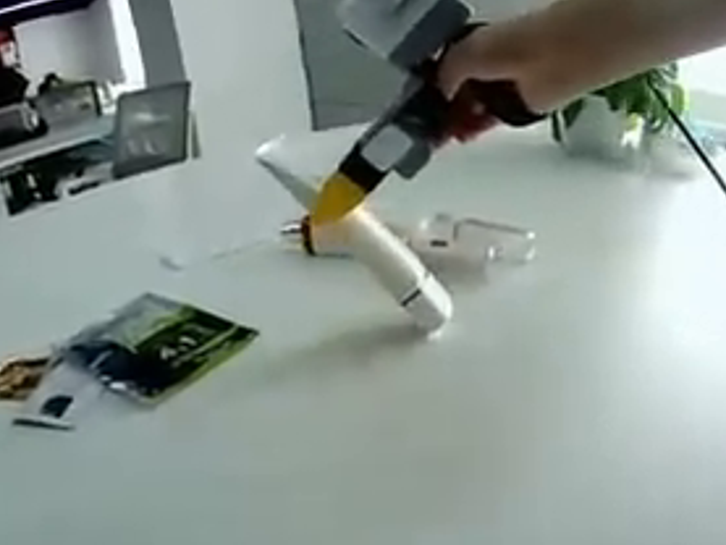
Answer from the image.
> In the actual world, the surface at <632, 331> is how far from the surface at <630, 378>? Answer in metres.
around 0.074 metres
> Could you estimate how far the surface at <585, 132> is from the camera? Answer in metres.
around 1.014 metres
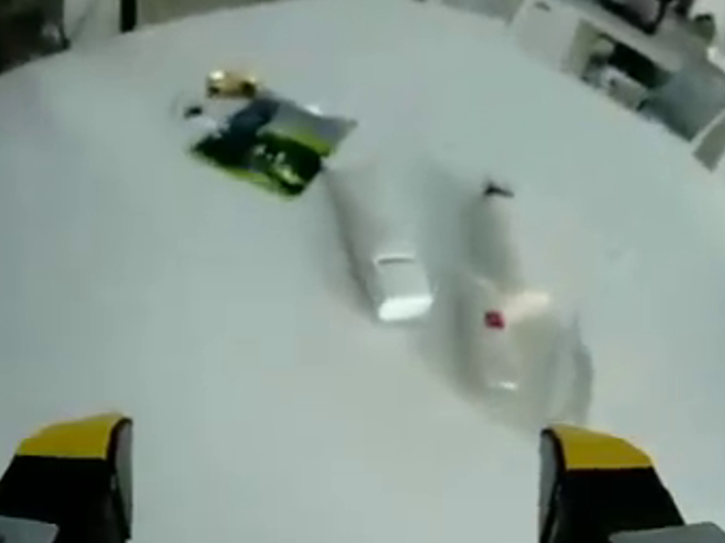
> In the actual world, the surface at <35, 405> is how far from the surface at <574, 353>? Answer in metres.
around 0.362 metres
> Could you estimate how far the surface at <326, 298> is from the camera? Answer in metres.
around 0.326 metres
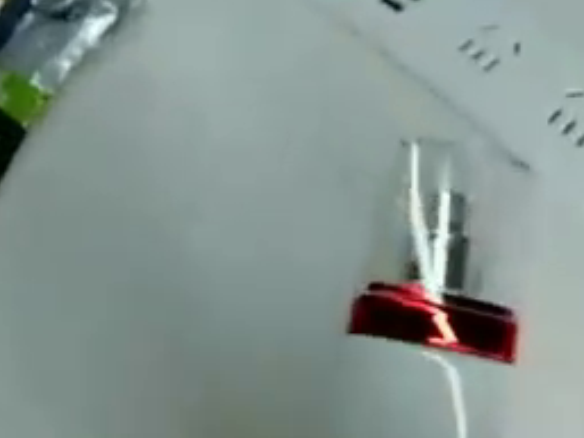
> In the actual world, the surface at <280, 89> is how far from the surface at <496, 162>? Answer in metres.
around 0.078 metres
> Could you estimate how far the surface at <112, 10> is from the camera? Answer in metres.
around 0.204 metres
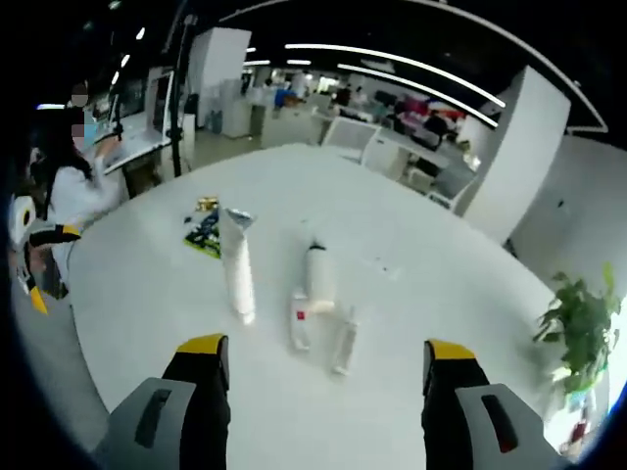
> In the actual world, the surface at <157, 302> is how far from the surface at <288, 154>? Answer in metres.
around 0.808 metres
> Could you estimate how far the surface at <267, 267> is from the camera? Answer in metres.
around 0.382 metres
